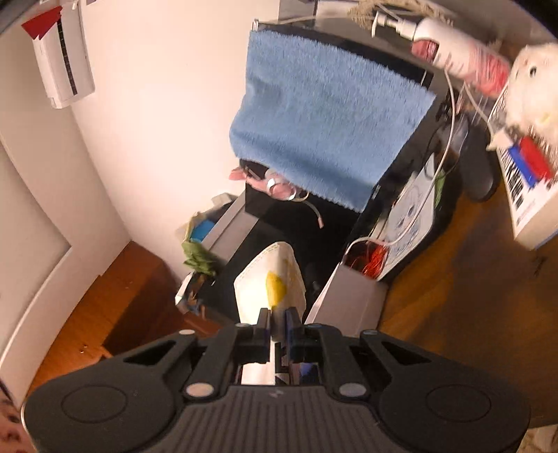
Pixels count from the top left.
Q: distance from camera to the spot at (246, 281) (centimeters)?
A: About 17.9 centimeters
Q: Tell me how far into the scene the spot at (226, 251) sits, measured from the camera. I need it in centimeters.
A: About 84.3 centimeters
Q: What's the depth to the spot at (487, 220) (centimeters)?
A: About 20.5 centimeters
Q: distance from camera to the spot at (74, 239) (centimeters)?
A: About 159.3 centimeters
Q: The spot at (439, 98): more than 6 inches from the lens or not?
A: Yes
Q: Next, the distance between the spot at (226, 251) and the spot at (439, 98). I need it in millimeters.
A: About 737 millimeters
